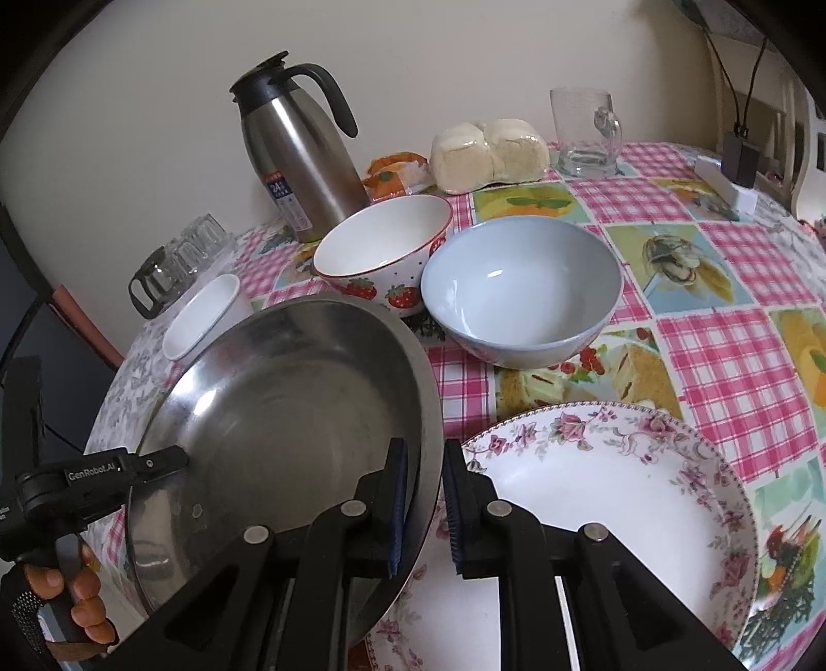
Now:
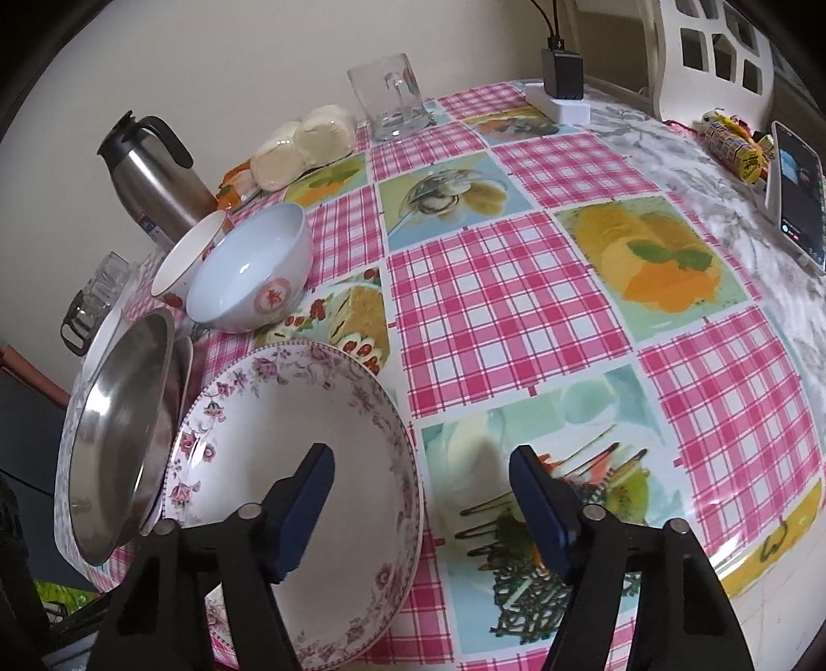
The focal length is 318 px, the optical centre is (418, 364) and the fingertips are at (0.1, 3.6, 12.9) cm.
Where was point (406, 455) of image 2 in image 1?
[746, 531]
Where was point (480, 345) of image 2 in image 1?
[749, 431]
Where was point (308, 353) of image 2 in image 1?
[643, 422]
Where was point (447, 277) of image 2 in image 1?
[715, 358]
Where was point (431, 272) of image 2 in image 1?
[701, 349]
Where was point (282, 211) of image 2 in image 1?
[552, 228]
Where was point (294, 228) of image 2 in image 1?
[567, 255]
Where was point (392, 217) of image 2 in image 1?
[639, 273]
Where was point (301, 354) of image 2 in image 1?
[632, 421]
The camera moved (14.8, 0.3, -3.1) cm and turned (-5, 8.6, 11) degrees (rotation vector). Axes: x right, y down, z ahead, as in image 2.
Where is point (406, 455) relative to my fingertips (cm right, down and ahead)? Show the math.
Match in image 1: (746, 531)
Lens distortion: too large to triangulate
Depth by eye ≈ 12.4 cm
Right of the camera ≈ -0.5 cm
Down from the camera ≈ 3.7 cm
From the fingertips = (right, down, depth) - fingertips = (-0.5, 3.7, 12.4) - (0.1, 3.6, 12.9) = (-0.6, 0.1, -0.5) cm
Would closing now pinch that exact spot? yes
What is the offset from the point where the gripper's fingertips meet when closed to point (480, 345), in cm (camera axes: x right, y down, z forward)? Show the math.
Match in image 1: (749, 431)
Lens distortion: too large to triangulate
Depth by eye ≈ 16.6 cm
Right of the camera = (x - centre x) × depth / focal length = (480 - 418) × 16.6 / 318 = 3.2 cm
Down from the camera = (y - centre y) × depth / focal length = (345 - 364) × 16.6 / 318 = -1.0 cm
From the fingertips = (right, down, depth) - fingertips = (3.2, -1.0, 16.6) - (0.1, 3.6, 12.9) = (3.1, -4.6, 3.7) cm
Would closing now pinch that exact spot? no
